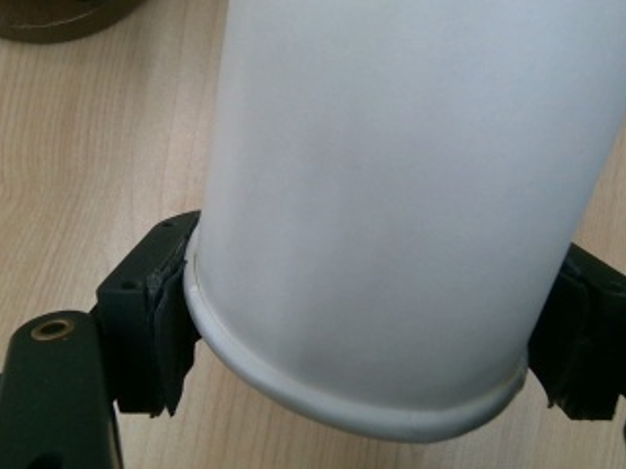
Comparing the point at (85,432) and the point at (274,352), the more distant object is the point at (274,352).
